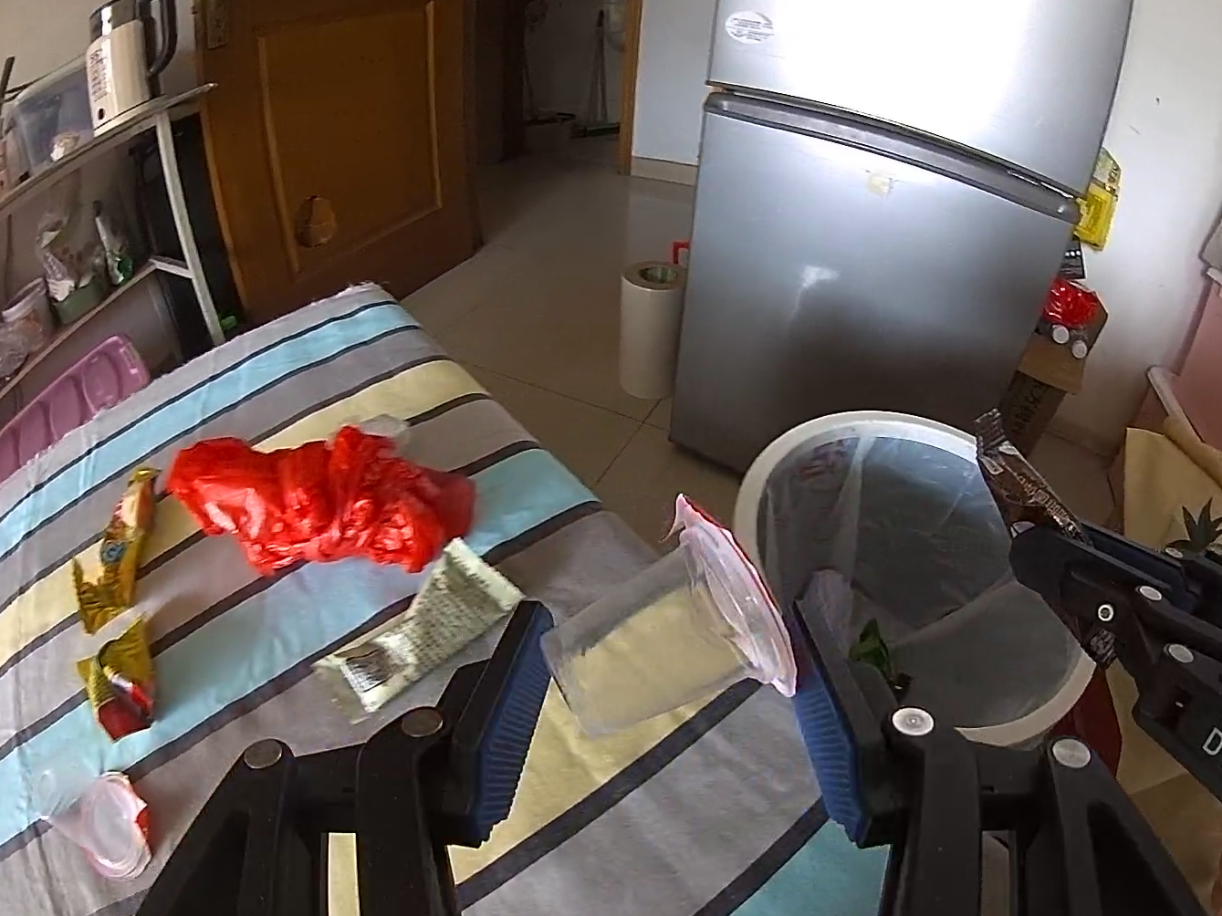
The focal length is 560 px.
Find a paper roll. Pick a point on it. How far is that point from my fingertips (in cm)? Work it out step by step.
Where the fingertips would meet: pixel (669, 614), depth: about 13.1 cm
Paper roll: pixel (653, 288), depth: about 94.9 cm
Forward = object depth - fingertip depth = 94.9 - 13.1 = 81.8 cm
Right of the fingertips: about -2.8 cm
Down from the fingertips: about -34.9 cm
Straight-line distance = sqrt(forward^2 + right^2 + down^2) = sqrt(81.8^2 + (-2.8)^2 + (-34.9)^2) = 89.0 cm
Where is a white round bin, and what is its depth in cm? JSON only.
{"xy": [866, 515], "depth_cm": 41.9}
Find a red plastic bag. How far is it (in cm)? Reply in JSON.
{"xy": [313, 503], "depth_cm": 16.9}
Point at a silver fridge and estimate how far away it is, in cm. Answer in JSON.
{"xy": [866, 193], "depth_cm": 57.4}
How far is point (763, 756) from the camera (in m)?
0.169
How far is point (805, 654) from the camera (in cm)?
9.8
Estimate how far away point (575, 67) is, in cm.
279.9
